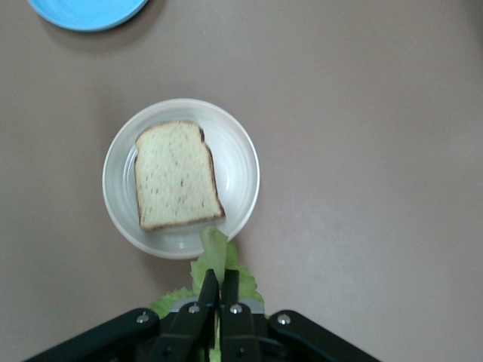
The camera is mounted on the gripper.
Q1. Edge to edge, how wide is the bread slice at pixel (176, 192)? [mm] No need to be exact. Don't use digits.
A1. one hundred millimetres

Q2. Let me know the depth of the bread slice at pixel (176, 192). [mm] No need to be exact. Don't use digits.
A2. three hundred seventy millimetres

